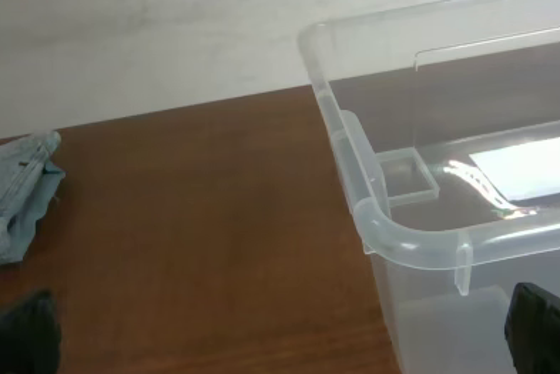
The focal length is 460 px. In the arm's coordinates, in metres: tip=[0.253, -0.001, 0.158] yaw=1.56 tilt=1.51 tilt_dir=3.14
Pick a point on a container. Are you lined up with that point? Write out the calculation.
Container: at (530, 104)
Where the gripper would land, going straight down: below the picture
Gap right in the picture: about 0.210 m
Gap up in the picture: about 0.329 m
Picture right, in the arm's axes = (cos(yaw), sin(yaw)) = (cos(1.56), sin(1.56)) = (0.011, 1.000)
Picture up, in the arm's axes = (-sin(yaw), cos(yaw)) = (-1.000, 0.011)
Move = gap right * picture right + gap up * picture up = 0.210 * (0.011, 1.000) + 0.329 * (-1.000, 0.011) = (-0.327, 0.214) m
Goal = tip + move = (0.253, -0.001) + (-0.327, 0.214) = (-0.074, 0.213) m
Distance to move = sqrt((-0.327)^2 + 0.214^2) = 0.391 m
Lined up (within 0.02 m)? 0.391 >= 0.02, so no
